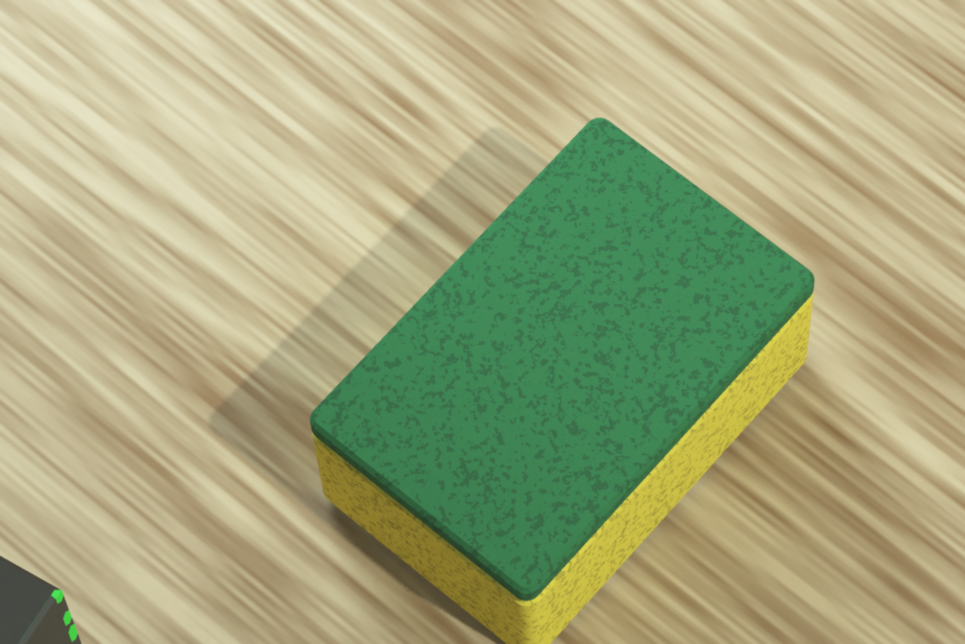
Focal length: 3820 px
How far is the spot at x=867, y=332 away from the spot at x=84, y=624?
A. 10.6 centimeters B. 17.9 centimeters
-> B.
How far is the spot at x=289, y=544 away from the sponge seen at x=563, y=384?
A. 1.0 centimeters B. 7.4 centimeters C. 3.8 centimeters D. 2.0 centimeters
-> B.
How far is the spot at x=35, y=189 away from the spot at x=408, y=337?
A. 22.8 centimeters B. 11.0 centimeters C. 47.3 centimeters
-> B.
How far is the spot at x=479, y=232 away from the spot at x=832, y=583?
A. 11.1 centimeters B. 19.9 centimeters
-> A.
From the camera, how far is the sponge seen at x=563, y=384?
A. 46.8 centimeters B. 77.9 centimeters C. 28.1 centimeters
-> B.
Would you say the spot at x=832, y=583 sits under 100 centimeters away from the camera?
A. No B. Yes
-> B.
